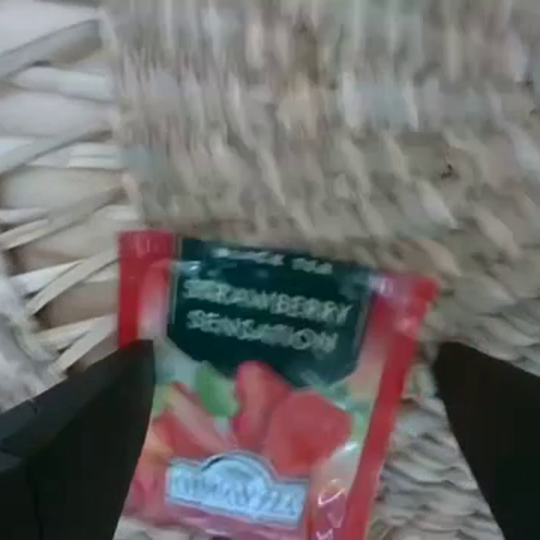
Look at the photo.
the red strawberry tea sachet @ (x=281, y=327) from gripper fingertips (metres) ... 0.013
